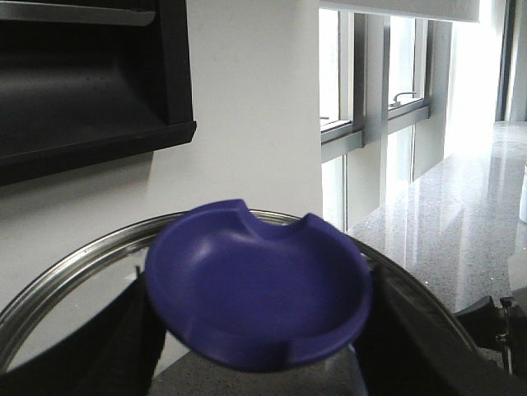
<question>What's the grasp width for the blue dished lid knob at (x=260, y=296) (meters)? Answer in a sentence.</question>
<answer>I'd put it at 0.058 meters.</answer>
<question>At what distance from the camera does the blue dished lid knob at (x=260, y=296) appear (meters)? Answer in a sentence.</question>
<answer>I'd say 0.110 meters.</answer>
